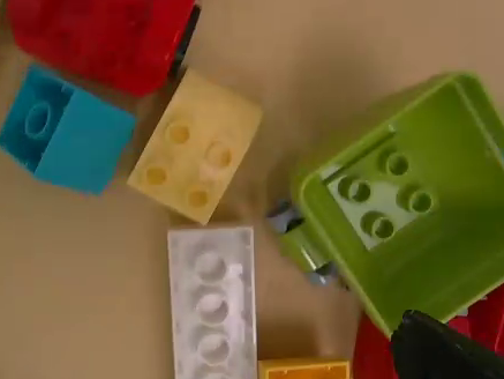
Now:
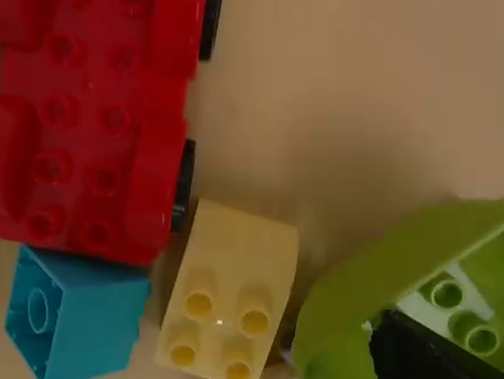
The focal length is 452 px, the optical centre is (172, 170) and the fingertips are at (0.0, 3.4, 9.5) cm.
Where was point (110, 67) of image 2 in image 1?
out of view
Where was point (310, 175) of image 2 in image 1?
[281, 70]
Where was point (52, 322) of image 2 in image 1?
[55, 121]
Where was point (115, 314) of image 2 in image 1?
[105, 136]
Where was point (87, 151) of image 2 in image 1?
out of view
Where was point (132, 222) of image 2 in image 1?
[139, 56]
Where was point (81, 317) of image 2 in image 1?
[80, 121]
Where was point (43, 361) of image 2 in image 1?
[38, 153]
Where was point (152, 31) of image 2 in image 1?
out of view
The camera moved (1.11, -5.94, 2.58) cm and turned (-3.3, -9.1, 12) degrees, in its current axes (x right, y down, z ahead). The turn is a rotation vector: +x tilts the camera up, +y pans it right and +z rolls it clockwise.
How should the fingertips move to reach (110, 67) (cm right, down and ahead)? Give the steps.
Match in image 1: out of view, so can't triangulate
Depth ≈ 11.9 cm
Right of the camera = (x - centre x) * depth / focal length = (110 - 172) * 11.9 / 452 = -1.6 cm
Down from the camera = (y - centre y) * depth / focal length = (67 - 170) * 11.9 / 452 = -2.7 cm
Offset = (right, down, depth) - fingertips = (-1.6, -2.7, 11.9) - (0.0, 3.4, 9.5) = (-1.6, -6.1, 2.4) cm
Between the fingers? no
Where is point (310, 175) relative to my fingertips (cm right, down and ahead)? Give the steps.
Match in image 1: (281, 70)
Lens distortion: small
With the camera's turn undone = (281, 70) rotated by (3.3, 9.1, -12) degrees = (334, 7)
Shift in y = 7 - 175 = -168 px
Pixels from centre = 7 - 170 = -163 px
Depth = (focal length * move down - pixels from centre * move ahead) / shift = (452 * (-5.94) - (-163) * 2.58) / (-168) = (-2684.88 - (-420.54)) / (-168) = -2264.34 / (-168) = 13.5 cm
Right of the camera = (x - centre x) * depth / focal length = (310 - 172) * 13.5 / 452 = 4.1 cm
Down from the camera = (y - centre y) * depth / focal length = (175 - 170) * 13.5 / 452 = 0.1 cm
Offset = (right, down, depth) - fingertips = (4.1, 0.1, 13.5) - (0.0, 3.4, 9.5) = (4.1, -3.3, 4.0) cm
Between the fingers? no
